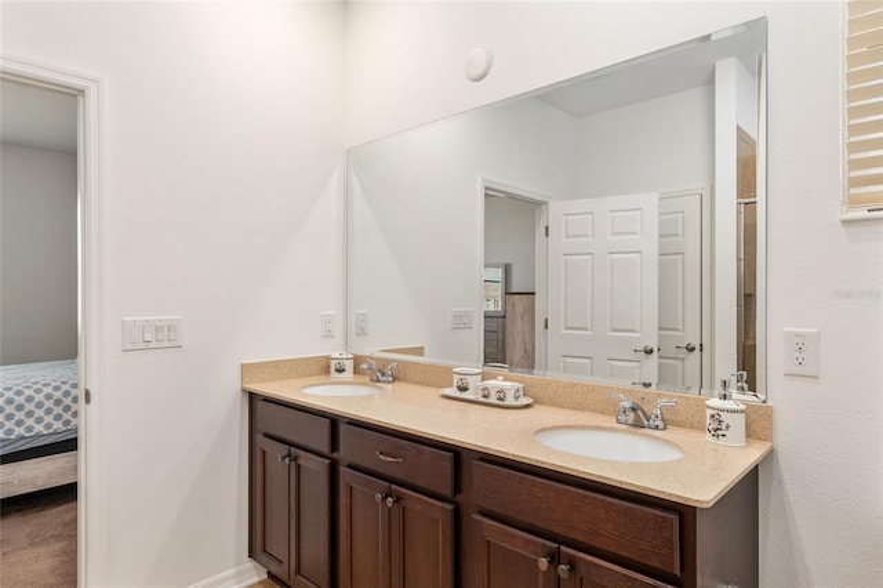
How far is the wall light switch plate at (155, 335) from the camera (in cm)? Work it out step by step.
Edges: (121, 334), (182, 332)
True size ≈ 22.8 cm
Apparent size = √((182 - 121)² + (334 - 332)²) = 61 px
Focal length ≈ 520 px
Depth = focal length × true size / apparent size = 520 × 22.8 / 61 = 194.4 cm
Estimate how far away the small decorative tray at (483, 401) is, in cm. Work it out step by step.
Edges: (440, 394), (532, 404)
True size ≈ 33.3 cm
Apparent size = √((532 - 440)² + (404 - 394)²) = 93 px
Depth = focal length × true size / apparent size = 520 × 33.3 / 93 = 186.2 cm
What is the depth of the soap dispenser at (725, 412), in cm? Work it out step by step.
Edges: (725, 378), (726, 445)
True size ≈ 17.6 cm
Apparent size = √((726 - 725)² + (445 - 378)²) = 67 px
Depth = focal length × true size / apparent size = 520 × 17.6 / 67 = 136.6 cm
